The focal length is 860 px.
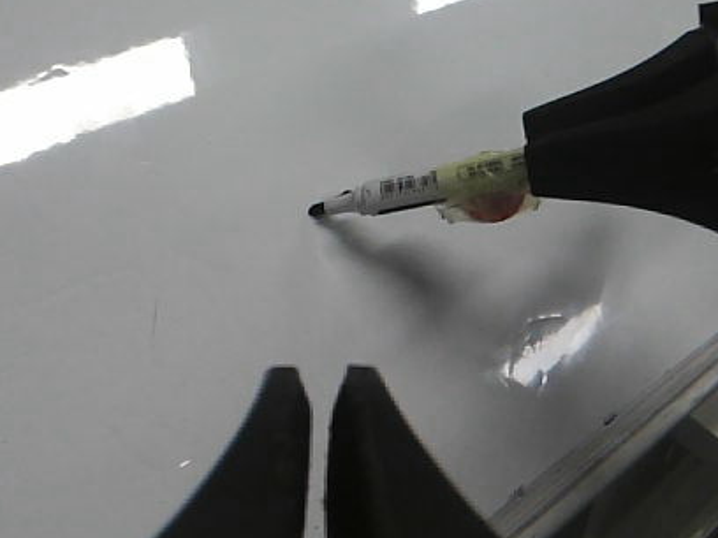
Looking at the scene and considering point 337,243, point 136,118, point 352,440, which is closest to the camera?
point 352,440

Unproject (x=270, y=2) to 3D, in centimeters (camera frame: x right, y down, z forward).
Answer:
(-4.0, -12.1, 38.3)

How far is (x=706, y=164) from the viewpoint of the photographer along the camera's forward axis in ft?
0.96

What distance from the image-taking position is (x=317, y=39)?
392mm

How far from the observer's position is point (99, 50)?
33.5 centimetres

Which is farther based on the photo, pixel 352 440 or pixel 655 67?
pixel 655 67

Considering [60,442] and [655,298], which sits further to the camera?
[655,298]

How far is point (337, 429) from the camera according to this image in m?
0.10

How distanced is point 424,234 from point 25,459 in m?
0.19

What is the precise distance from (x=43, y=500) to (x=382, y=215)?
17.7cm

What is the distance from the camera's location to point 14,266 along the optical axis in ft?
0.97

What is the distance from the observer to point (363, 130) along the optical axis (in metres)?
0.39

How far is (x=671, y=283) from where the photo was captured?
456 mm

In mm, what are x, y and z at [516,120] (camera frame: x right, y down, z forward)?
(80, -75, 438)

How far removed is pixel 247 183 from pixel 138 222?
5.0 centimetres

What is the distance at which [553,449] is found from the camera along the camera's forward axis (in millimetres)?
386

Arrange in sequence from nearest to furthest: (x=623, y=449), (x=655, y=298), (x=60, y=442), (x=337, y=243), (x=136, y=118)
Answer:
(x=60, y=442) → (x=136, y=118) → (x=337, y=243) → (x=623, y=449) → (x=655, y=298)

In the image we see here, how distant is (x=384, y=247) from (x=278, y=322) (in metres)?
0.06

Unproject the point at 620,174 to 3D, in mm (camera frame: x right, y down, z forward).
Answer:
(90, -33, 303)

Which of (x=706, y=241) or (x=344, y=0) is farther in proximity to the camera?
(x=706, y=241)

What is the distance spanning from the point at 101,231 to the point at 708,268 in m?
0.32

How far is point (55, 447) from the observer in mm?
285

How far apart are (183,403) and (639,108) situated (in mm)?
191
